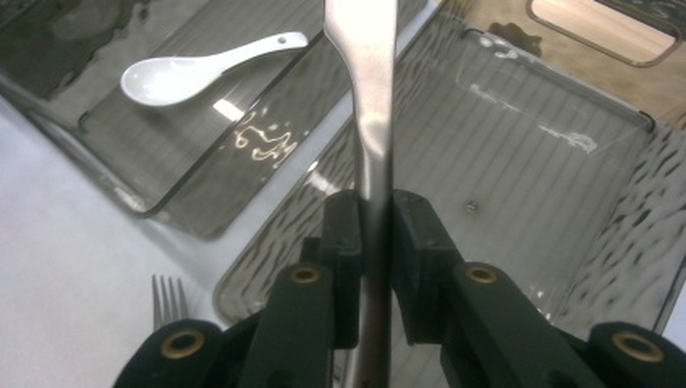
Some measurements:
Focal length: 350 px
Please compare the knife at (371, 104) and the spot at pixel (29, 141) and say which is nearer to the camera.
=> knife at (371, 104)
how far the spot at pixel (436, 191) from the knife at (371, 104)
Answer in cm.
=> 16.1
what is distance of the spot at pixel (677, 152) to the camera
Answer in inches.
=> 7.9
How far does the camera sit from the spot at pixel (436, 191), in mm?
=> 235
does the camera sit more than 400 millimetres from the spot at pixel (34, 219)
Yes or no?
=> no
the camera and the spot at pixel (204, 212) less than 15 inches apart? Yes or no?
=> yes
